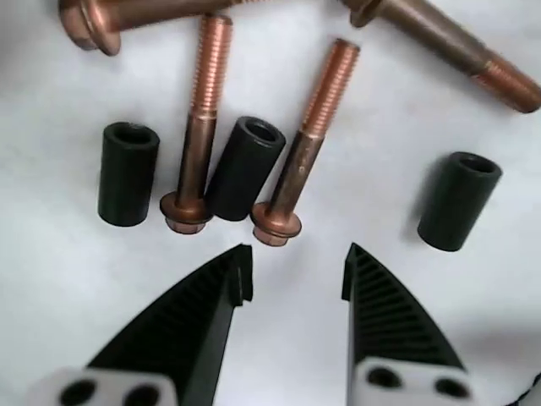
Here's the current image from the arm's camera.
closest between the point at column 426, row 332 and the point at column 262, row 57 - The point at column 426, row 332.
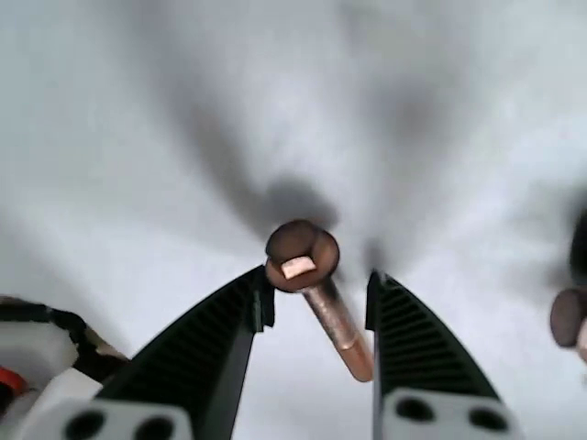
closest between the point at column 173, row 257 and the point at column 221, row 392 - The point at column 221, row 392.
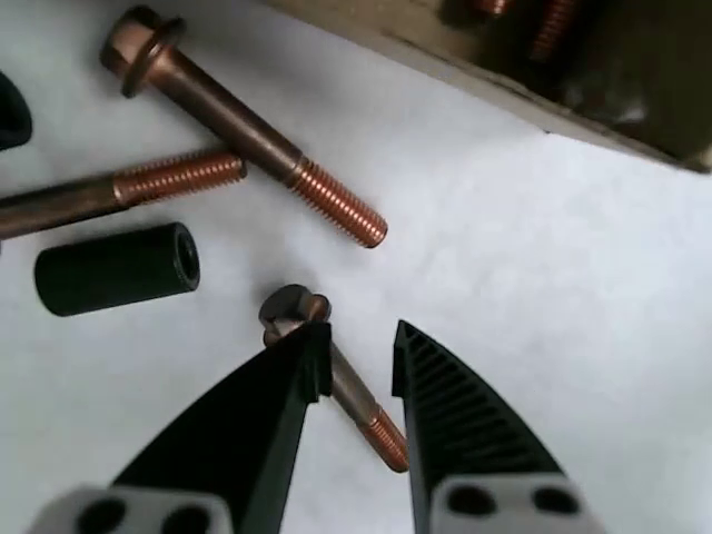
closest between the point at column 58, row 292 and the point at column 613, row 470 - The point at column 58, row 292.
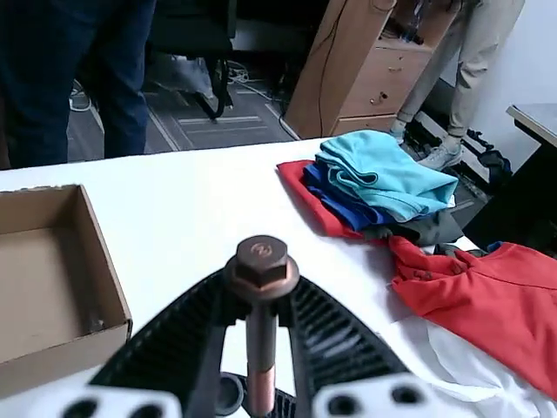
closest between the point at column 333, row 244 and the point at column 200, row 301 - The point at column 200, row 301.
